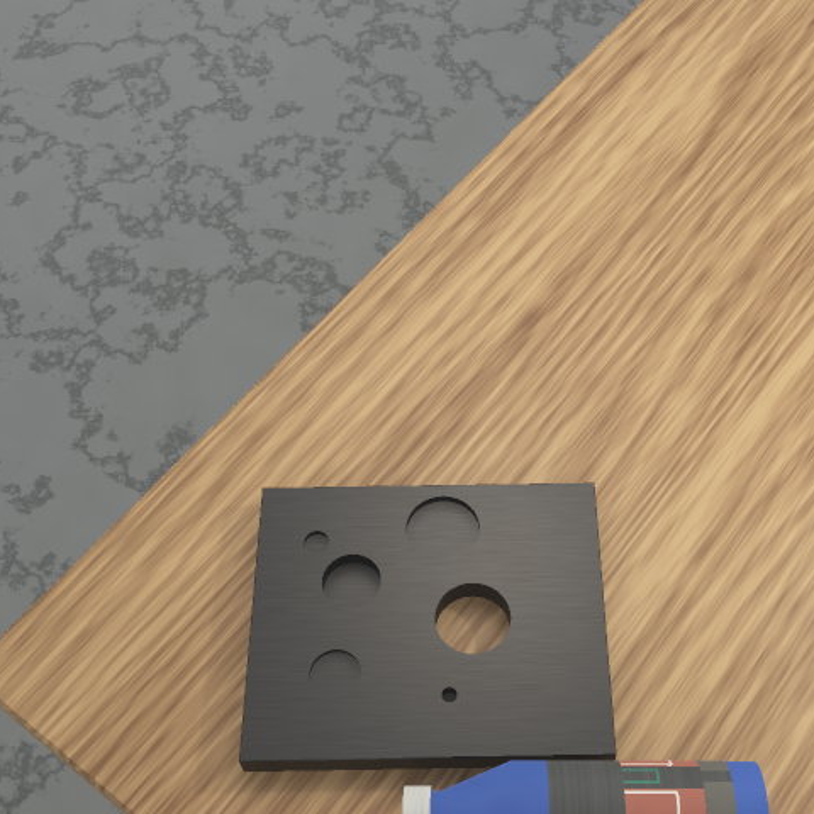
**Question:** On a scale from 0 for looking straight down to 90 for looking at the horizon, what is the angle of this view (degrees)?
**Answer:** 33 degrees

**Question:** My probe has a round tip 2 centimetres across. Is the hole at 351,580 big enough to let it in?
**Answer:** Yes

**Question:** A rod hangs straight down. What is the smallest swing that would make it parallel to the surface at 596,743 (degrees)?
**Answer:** 90 degrees

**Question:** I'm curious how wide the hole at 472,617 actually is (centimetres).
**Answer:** 4 centimetres

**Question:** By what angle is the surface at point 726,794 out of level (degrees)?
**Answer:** 10 degrees

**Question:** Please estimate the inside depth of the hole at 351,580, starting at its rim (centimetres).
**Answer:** 1 centimetre

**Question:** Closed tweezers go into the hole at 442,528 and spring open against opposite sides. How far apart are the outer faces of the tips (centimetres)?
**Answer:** 4 centimetres

